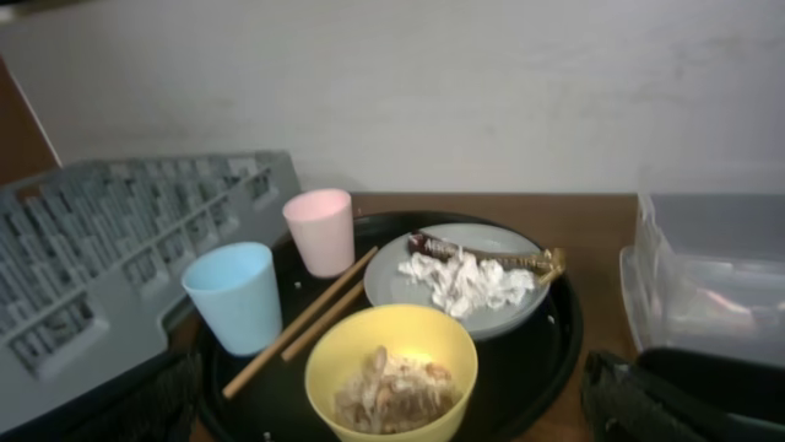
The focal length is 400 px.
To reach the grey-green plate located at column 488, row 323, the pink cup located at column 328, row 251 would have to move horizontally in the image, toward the right.
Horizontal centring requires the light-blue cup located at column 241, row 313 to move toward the right.
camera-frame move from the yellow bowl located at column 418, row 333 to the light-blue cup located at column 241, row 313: 15.0 centimeters to the left, 1.4 centimeters up and 0.7 centimeters forward
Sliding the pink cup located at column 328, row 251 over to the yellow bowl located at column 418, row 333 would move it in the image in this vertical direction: down.
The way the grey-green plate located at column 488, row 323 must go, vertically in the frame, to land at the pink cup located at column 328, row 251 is up.
